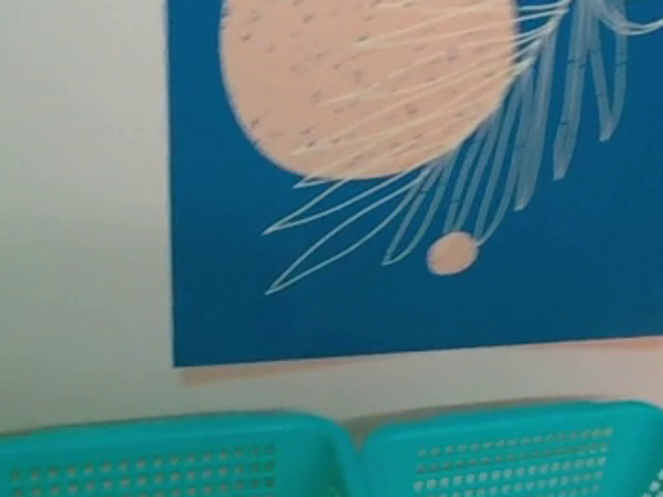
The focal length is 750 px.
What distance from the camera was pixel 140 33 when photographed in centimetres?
40.3

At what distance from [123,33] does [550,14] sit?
0.786ft

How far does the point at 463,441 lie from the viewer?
525mm

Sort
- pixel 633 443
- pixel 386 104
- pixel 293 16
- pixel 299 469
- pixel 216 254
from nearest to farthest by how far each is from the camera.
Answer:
1. pixel 293 16
2. pixel 386 104
3. pixel 216 254
4. pixel 299 469
5. pixel 633 443

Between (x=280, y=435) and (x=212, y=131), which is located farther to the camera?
(x=280, y=435)

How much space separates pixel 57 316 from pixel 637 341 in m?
0.449

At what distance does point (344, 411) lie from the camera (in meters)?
0.575

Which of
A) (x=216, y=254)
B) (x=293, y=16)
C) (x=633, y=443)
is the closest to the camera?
(x=293, y=16)

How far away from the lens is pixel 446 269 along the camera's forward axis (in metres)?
0.523

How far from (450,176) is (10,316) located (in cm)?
28.5

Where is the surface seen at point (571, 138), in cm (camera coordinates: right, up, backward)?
(16.0, 7.3, -48.6)

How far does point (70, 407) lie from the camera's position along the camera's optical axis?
20.40 inches

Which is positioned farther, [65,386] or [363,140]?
[65,386]

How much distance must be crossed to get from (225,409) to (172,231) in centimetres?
15.2

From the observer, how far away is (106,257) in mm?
466

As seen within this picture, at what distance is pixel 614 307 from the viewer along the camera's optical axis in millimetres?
578

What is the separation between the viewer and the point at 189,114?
0.430 meters

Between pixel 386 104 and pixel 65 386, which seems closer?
pixel 386 104

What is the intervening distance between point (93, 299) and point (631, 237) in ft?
1.250

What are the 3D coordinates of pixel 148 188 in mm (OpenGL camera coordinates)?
(-104, 34, -448)

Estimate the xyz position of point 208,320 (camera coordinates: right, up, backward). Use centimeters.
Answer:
(-8.0, -4.8, -50.4)

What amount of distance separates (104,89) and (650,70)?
0.333m

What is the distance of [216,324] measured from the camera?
19.95 inches
